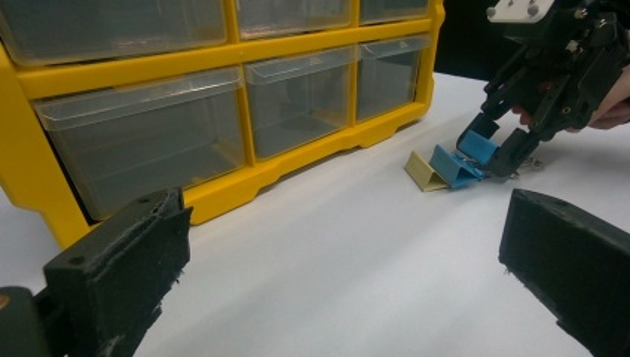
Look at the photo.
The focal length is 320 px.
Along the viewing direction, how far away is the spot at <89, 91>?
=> 17.6 cm.
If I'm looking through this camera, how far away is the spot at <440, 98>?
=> 48.8 cm.
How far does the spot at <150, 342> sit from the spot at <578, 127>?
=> 31.5 cm.
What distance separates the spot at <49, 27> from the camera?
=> 15.9 cm.
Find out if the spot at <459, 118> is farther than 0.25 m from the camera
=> Yes.
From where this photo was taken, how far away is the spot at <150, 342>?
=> 16.6 cm.
